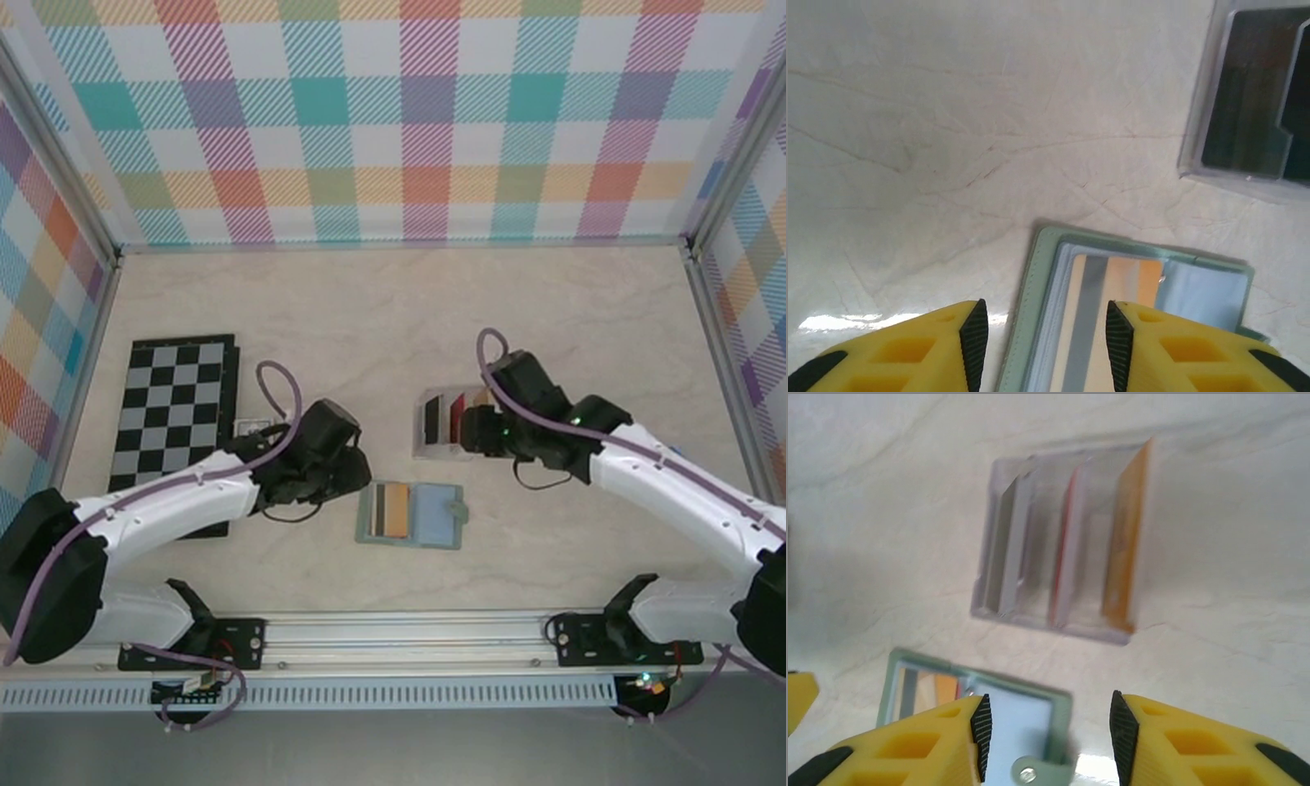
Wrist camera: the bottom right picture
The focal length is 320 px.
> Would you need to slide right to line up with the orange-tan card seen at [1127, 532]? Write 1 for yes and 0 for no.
1
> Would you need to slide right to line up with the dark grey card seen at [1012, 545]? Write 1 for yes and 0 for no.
0
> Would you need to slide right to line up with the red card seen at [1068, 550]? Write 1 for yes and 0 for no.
1
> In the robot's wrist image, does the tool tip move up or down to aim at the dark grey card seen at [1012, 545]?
up
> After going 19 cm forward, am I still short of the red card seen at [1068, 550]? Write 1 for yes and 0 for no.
0
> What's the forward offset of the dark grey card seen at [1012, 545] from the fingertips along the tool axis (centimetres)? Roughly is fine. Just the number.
12
